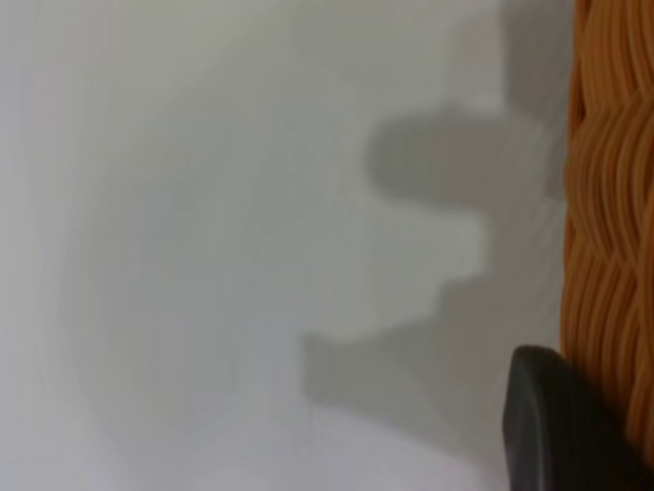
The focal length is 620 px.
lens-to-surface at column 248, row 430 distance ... 22.7 centimetres
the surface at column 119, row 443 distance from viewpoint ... 24.2 centimetres
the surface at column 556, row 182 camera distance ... 19.2 centimetres
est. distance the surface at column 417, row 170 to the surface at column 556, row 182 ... 4.2 centimetres
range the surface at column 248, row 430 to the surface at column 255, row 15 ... 14.4 centimetres
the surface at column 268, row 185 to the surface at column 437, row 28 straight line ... 7.4 centimetres
